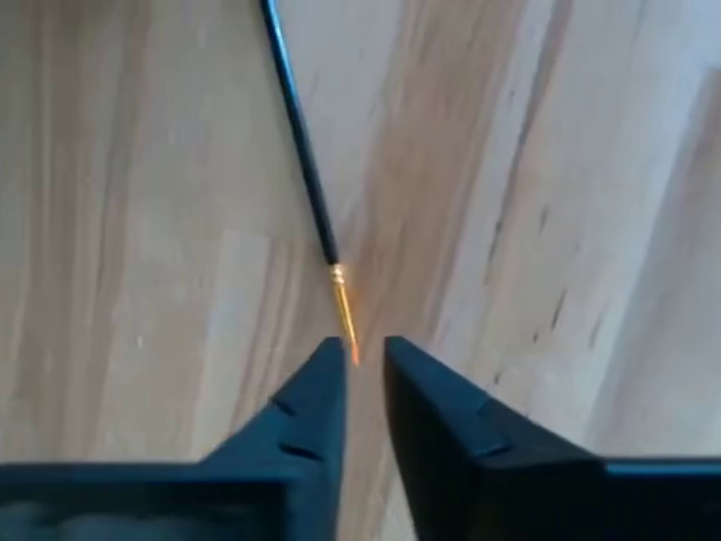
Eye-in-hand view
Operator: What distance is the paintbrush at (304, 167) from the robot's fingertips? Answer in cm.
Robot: 7.4 cm
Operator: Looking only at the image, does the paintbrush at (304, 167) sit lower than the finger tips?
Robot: no
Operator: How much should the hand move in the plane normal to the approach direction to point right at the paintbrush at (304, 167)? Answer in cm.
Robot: left: 1.8 cm and up: 3.1 cm
